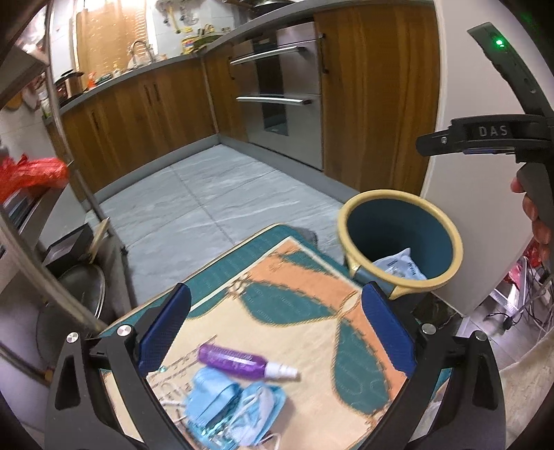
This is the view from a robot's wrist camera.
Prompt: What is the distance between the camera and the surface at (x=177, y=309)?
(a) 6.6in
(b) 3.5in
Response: b

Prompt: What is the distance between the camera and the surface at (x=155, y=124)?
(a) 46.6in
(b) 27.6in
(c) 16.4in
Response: a

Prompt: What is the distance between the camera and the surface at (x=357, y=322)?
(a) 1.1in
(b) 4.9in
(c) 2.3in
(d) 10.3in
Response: d

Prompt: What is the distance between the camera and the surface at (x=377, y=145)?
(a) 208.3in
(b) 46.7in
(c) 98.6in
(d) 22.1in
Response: d

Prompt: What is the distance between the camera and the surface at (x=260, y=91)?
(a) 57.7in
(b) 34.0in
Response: b

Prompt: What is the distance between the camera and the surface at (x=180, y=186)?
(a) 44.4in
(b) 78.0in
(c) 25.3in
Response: a

